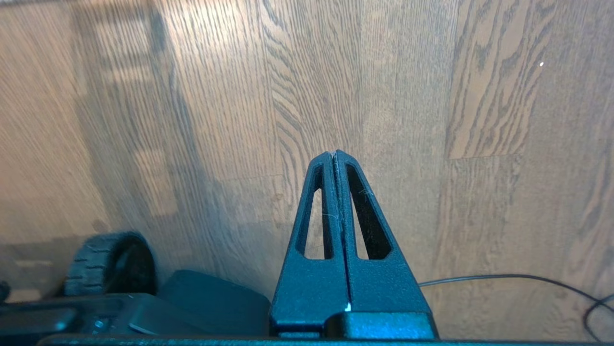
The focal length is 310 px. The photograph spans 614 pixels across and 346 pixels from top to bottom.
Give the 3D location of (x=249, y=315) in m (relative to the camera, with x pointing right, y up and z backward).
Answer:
(-0.095, -0.225, -0.502)

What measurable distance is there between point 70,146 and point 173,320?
1.039 feet

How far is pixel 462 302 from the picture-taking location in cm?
60.3

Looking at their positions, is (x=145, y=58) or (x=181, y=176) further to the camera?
(x=181, y=176)

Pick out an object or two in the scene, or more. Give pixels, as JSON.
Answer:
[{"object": "thin black cable", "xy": [503, 276]}]

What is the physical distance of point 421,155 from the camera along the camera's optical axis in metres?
0.47

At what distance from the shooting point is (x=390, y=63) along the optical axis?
1.368ft

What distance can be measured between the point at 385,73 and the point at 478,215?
28.7cm

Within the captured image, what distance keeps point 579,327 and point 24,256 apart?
110.0 cm

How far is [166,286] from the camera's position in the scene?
1.614ft

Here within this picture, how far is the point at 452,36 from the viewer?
40.3cm

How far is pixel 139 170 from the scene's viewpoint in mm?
488

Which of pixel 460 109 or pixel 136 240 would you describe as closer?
pixel 460 109

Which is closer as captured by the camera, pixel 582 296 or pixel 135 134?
pixel 135 134

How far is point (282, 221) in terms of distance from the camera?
527mm

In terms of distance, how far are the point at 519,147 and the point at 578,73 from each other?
120mm

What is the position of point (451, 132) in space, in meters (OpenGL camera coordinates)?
(0.213, 0.065, -0.456)

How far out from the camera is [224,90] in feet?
1.43
